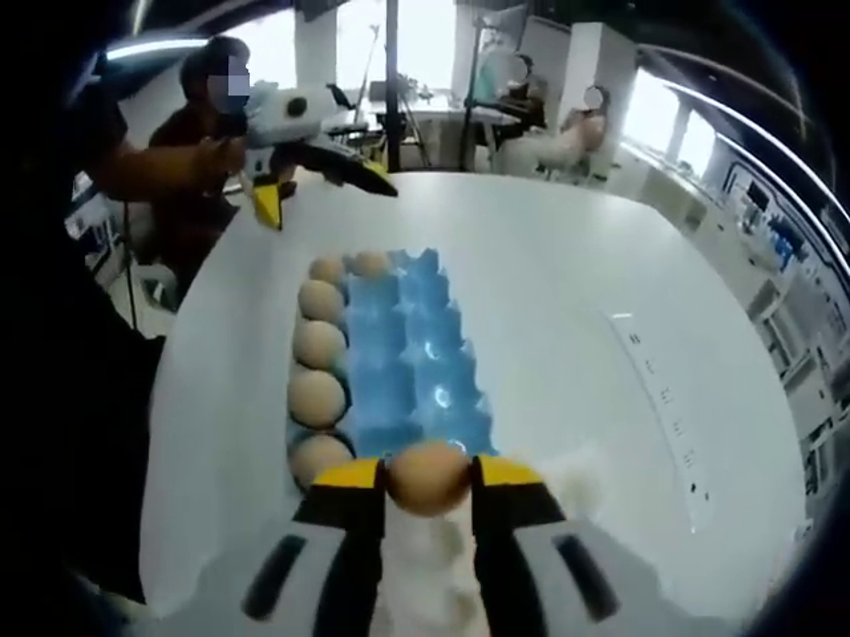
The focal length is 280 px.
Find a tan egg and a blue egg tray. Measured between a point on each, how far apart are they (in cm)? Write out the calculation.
Tan egg: at (316, 397), depth ≈ 16.9 cm
Blue egg tray: at (405, 370), depth ≈ 20.4 cm
Gap across the image ≈ 5.8 cm
Depth gap = 20.4 - 16.9 = 3.5 cm
Distance = √(gap across the image² + depth gap²) = √(5.8² + 3.5²) = 6.8 cm
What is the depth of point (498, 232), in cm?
39.8
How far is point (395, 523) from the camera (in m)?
0.135
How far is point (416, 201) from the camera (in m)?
0.453
